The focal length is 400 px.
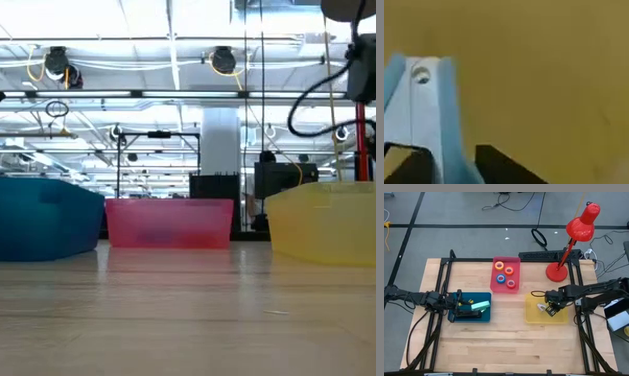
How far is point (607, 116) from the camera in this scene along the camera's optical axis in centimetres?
14.3

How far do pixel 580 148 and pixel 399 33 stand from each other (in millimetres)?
72

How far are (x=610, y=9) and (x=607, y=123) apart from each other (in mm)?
38

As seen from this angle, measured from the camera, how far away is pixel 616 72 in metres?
0.138

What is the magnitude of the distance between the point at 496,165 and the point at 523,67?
4.9 cm

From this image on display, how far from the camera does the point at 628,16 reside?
13.4 centimetres

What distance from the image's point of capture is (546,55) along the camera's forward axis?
0.132 meters

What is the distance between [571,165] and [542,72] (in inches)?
1.41

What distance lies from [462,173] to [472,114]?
3.5 cm

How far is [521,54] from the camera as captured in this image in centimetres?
13.1

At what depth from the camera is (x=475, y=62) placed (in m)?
0.130

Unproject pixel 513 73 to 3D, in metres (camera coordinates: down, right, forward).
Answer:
(-0.006, 0.002, 0.133)

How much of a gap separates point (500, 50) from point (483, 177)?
0.161 feet

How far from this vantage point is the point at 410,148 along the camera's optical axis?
107mm

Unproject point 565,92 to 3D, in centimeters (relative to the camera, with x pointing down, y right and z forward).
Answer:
(0.0, 1.8, 13.7)

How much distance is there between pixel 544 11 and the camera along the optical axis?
0.128 m

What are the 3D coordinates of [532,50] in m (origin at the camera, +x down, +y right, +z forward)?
(-0.013, 0.007, 0.131)

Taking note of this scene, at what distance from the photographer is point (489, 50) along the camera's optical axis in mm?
129
